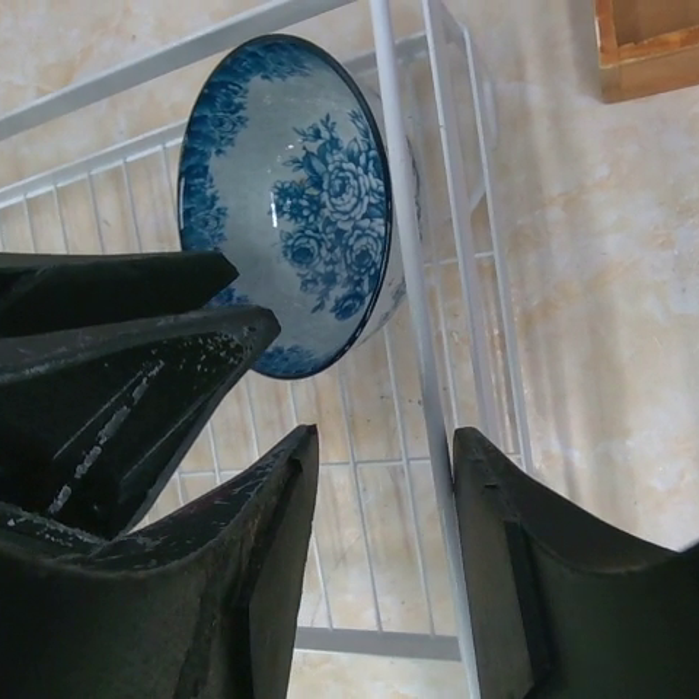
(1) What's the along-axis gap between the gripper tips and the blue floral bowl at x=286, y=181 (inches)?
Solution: Approximately 5.1 in
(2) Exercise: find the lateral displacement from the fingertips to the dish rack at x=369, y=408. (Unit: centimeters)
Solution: Left: 1.3 cm
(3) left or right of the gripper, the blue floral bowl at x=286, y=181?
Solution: Left
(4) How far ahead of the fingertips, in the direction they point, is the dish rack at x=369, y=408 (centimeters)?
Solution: Approximately 9.6 cm
